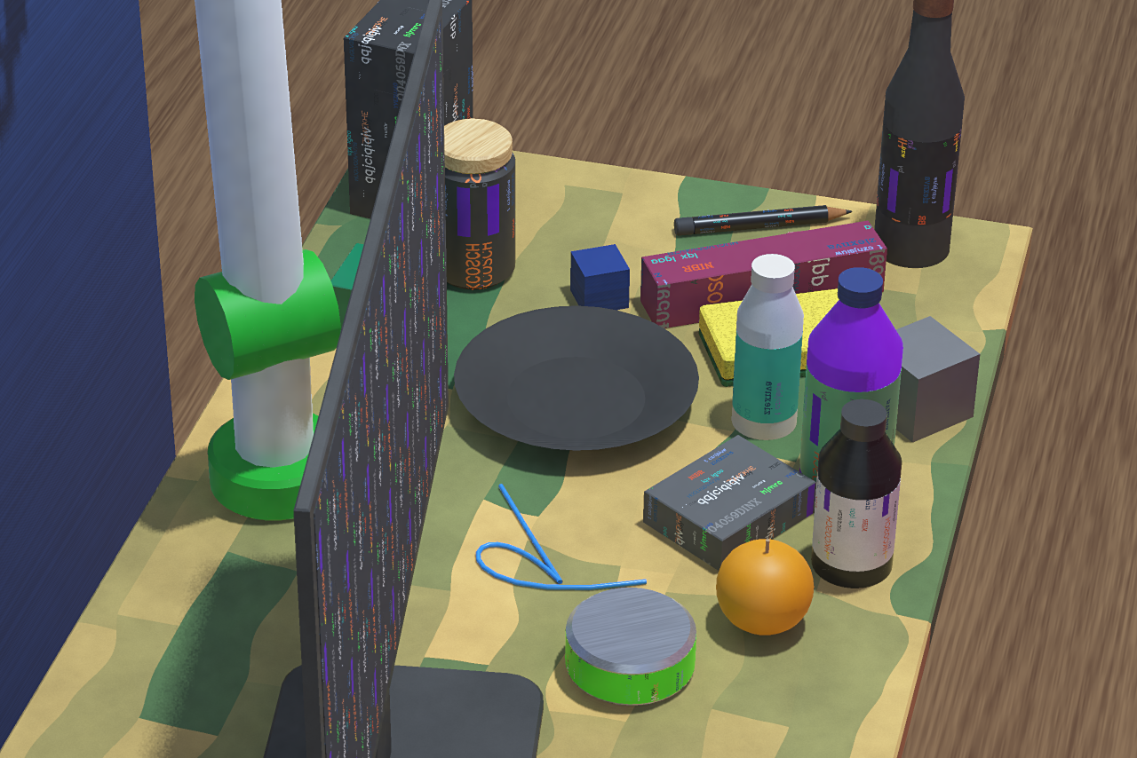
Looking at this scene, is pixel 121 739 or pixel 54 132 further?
pixel 54 132

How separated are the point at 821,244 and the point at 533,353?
0.792 feet

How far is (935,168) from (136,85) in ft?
2.257

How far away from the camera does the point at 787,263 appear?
2.185 meters

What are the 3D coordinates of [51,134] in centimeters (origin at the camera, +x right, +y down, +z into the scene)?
(-40.4, -19.1, 243.9)

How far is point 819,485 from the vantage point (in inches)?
82.04

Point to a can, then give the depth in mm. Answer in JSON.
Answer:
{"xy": [630, 646], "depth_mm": 2007}

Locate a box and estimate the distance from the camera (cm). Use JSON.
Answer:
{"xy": [730, 263], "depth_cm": 235.1}

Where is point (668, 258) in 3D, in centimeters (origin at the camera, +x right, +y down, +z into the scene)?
(7.5, -9.1, 235.5)

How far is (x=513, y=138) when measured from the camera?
3.950 meters

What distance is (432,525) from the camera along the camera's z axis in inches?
85.03

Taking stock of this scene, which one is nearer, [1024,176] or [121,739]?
[121,739]

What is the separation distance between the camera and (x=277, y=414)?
6.985 ft

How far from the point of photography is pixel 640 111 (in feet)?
13.142

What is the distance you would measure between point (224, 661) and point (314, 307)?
24.4 centimetres

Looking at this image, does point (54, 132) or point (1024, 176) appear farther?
point (1024, 176)

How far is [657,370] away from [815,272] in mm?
160

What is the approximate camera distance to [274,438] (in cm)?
214.0

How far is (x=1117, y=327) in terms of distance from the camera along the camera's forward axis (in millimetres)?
3628
